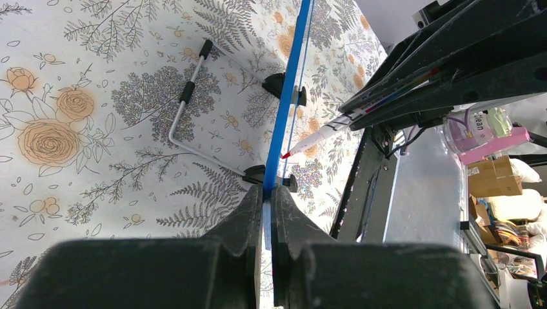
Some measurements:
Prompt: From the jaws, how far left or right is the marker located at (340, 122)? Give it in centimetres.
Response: 5 cm right

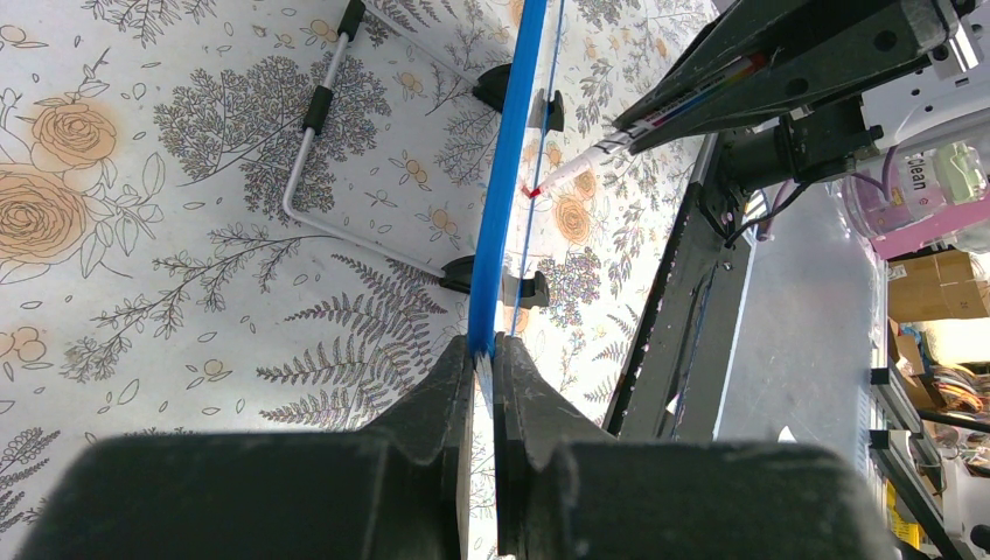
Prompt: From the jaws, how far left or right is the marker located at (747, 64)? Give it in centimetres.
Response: 12 cm right

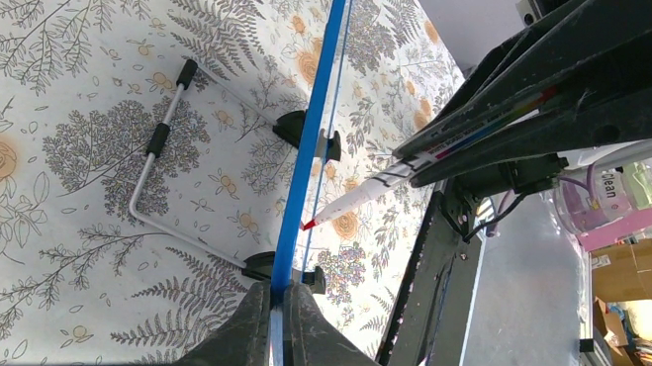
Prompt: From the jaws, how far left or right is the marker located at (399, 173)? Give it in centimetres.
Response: 5 cm right

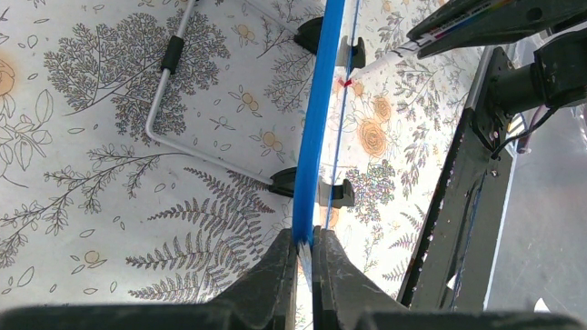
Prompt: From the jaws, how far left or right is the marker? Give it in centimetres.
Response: 7 cm right

